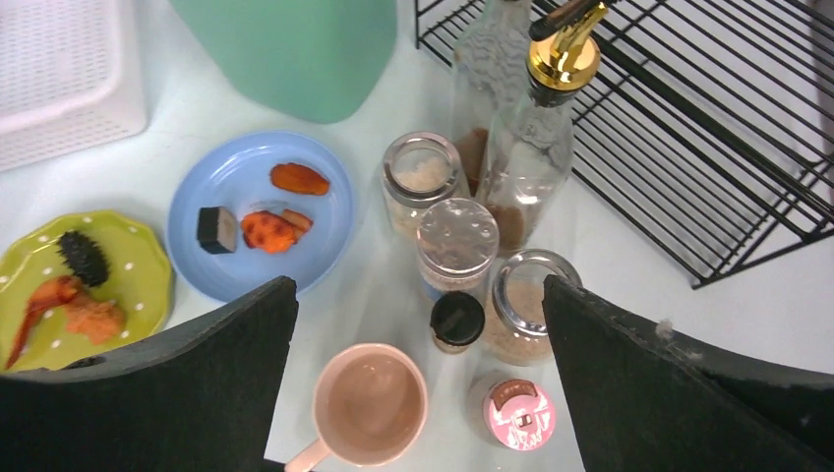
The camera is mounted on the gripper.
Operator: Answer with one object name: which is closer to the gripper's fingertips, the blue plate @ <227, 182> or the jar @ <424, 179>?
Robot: The jar
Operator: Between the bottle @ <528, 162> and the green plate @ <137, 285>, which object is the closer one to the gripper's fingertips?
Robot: The bottle
